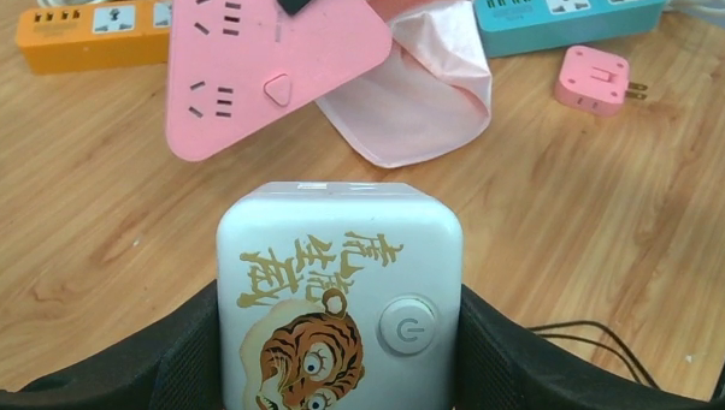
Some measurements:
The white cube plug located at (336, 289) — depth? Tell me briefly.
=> 114 mm or so.
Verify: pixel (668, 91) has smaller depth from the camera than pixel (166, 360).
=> No
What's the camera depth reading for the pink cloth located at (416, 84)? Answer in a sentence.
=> It's roughly 447 mm from the lens.
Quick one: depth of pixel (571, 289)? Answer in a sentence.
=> That's 352 mm.
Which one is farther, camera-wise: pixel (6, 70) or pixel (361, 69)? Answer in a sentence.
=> That's pixel (6, 70).
